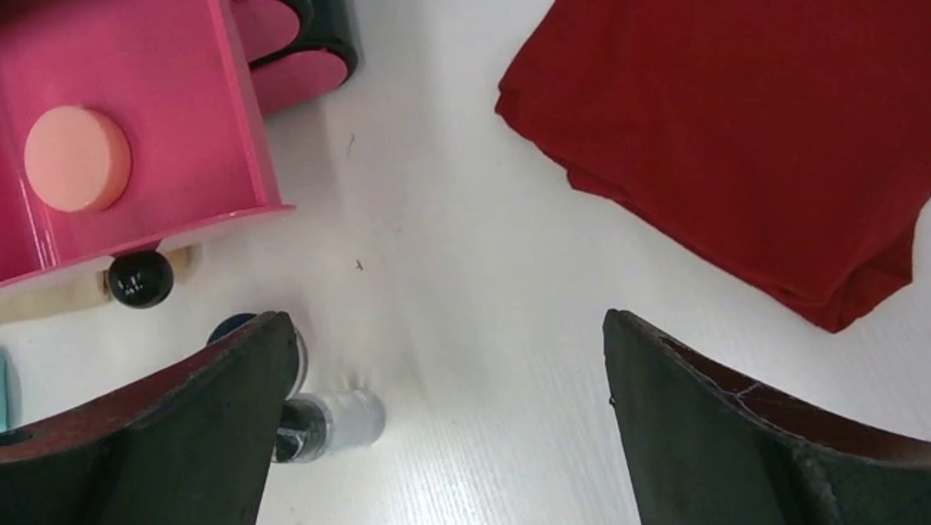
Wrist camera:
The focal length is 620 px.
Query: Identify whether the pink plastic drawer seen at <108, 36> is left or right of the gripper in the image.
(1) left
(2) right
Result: (1)
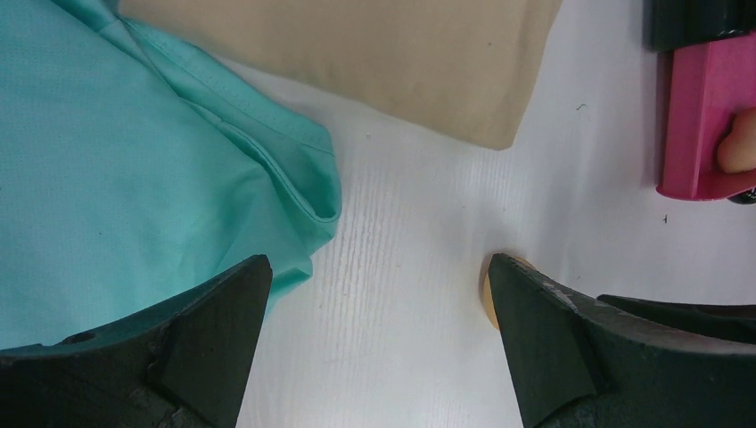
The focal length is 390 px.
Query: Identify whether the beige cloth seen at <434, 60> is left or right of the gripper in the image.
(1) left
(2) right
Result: (2)
